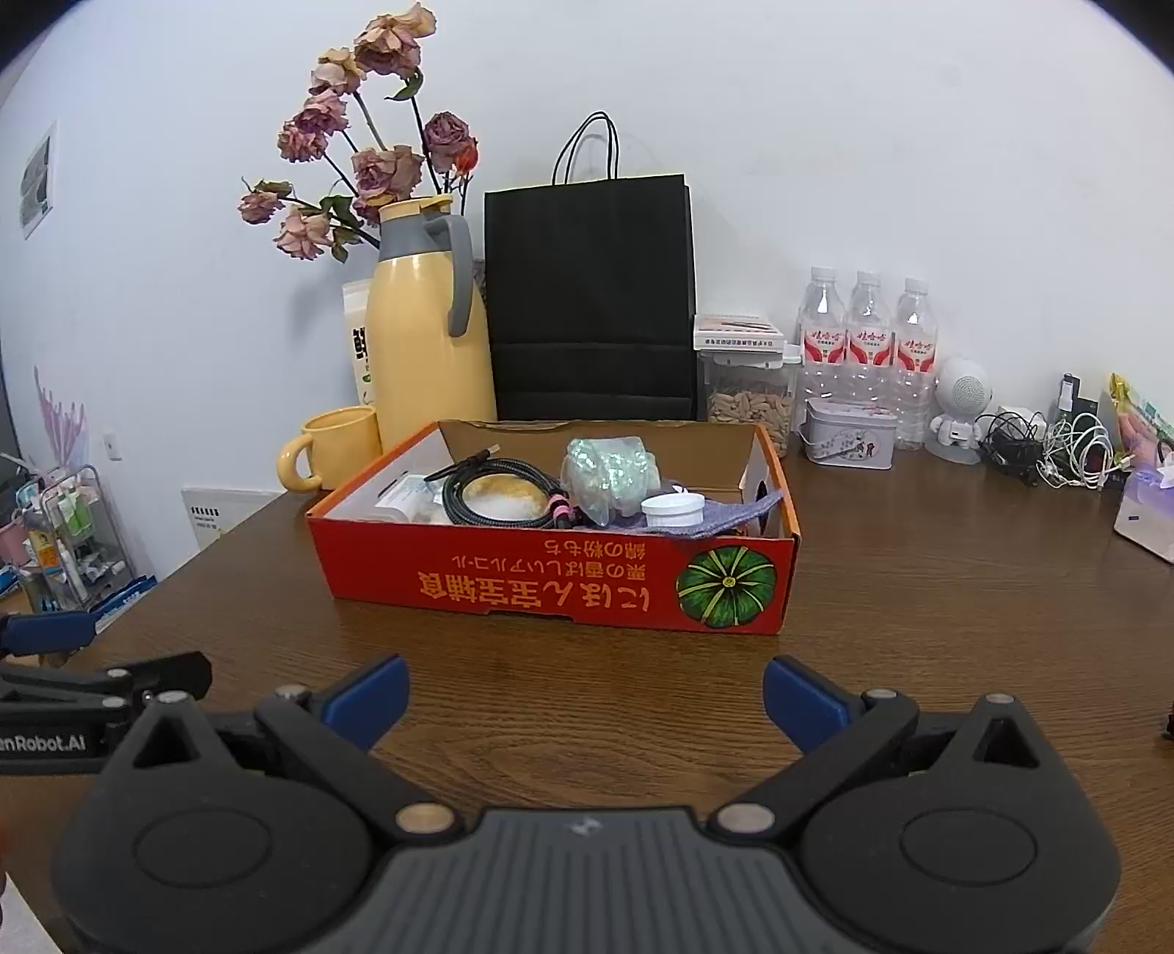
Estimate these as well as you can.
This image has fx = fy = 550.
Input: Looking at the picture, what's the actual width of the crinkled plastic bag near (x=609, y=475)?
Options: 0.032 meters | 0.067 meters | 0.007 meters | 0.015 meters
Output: 0.067 meters
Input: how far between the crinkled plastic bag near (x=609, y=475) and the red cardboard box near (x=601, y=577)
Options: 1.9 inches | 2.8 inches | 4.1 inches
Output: 2.8 inches
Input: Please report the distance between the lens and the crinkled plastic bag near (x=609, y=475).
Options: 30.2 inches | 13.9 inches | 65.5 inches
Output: 13.9 inches
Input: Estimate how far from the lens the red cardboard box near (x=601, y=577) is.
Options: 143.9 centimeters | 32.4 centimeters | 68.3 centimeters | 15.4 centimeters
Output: 32.4 centimeters
